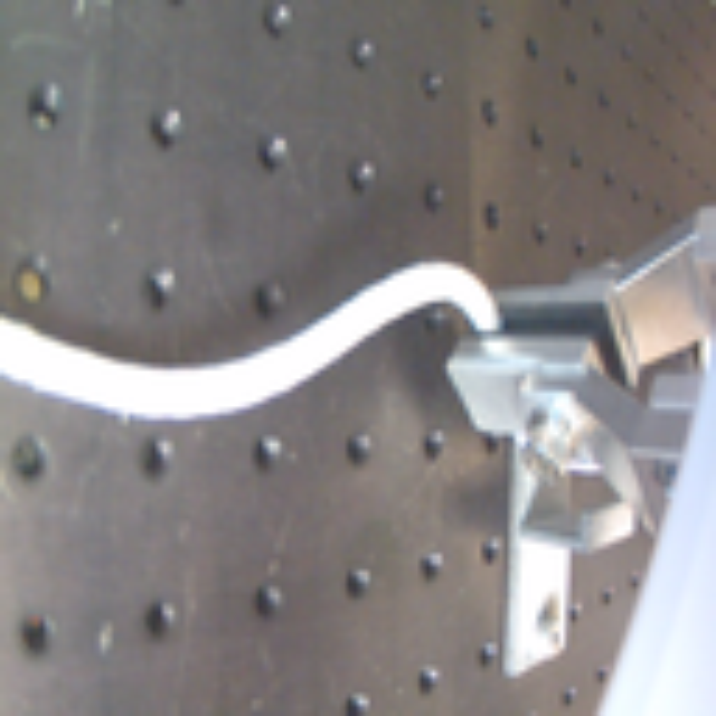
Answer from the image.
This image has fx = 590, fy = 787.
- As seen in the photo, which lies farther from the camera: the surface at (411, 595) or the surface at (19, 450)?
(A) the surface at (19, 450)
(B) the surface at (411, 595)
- B
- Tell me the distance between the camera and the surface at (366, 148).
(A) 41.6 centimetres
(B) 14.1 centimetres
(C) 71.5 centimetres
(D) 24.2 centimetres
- B
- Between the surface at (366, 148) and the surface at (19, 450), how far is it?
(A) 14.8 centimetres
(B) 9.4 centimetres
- B
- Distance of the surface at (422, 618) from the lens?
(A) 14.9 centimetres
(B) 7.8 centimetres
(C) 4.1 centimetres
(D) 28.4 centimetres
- A
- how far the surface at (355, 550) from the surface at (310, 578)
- 1.3 centimetres.
